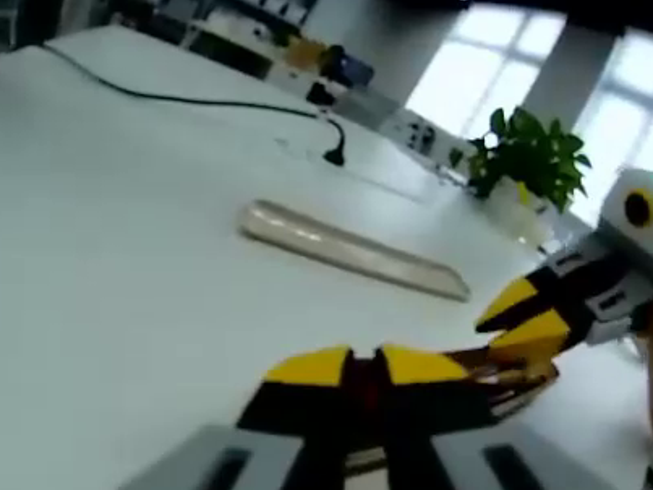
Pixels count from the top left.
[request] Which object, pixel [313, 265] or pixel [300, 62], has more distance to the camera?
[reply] Pixel [300, 62].
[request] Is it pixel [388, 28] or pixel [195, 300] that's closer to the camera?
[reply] Pixel [195, 300] is closest.
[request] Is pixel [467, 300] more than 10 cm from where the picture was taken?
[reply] Yes
